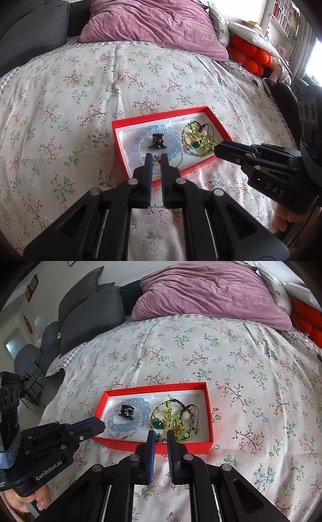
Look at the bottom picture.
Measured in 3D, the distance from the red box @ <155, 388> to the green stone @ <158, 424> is 6.1 cm.
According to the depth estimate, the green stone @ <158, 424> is 16.2 cm from the camera.
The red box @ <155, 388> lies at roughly 19.6 cm from the camera.
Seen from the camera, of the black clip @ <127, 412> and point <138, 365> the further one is point <138, 365>.
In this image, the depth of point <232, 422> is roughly 17.8 cm.
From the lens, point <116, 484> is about 5.5 cm away.
